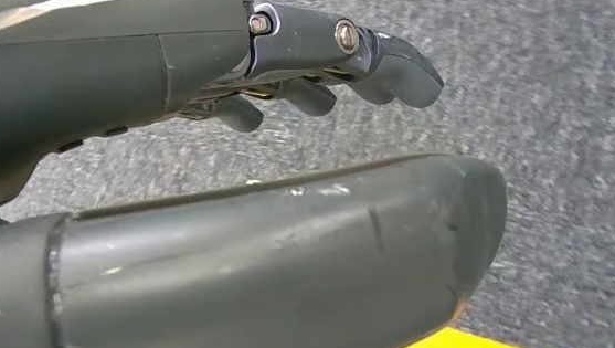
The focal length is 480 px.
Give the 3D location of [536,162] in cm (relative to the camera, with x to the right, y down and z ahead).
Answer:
(30.5, -1.4, 63.0)

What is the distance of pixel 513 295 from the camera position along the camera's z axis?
595 millimetres

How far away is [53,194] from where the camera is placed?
3.581 feet

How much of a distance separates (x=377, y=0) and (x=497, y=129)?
1.051ft

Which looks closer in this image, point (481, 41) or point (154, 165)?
point (481, 41)

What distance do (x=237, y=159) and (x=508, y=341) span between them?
0.542 metres

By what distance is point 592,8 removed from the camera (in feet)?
2.150

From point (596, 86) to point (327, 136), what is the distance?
1.301ft

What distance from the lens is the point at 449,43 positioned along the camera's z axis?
745 mm

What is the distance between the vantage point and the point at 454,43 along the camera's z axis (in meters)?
0.742

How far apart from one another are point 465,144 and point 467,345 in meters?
0.280

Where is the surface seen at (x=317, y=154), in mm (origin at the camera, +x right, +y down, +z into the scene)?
(17, -32, 811)

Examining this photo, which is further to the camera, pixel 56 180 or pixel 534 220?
pixel 56 180

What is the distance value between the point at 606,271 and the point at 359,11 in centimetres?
56.0

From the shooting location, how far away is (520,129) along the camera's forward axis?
0.653m

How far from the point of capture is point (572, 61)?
0.647 metres

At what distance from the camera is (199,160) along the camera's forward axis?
0.930 metres

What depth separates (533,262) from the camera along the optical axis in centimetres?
59.6

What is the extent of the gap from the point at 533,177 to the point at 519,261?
0.114 m

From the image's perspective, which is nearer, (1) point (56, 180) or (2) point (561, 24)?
(2) point (561, 24)

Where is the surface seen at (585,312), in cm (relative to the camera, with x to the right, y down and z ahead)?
(33.4, 16.5, 55.0)
